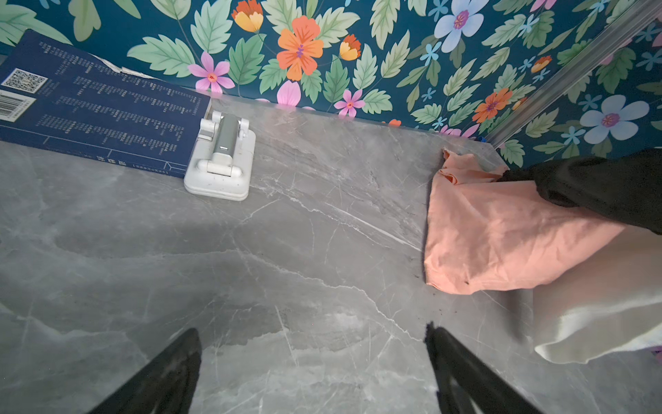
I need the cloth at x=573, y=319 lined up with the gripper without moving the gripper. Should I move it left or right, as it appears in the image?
left
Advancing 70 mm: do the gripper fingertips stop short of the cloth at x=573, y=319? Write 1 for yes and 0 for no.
1
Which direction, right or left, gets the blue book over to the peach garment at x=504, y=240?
right
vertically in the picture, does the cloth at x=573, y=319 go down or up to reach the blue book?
up
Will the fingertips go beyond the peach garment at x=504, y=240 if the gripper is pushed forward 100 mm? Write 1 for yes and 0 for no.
0
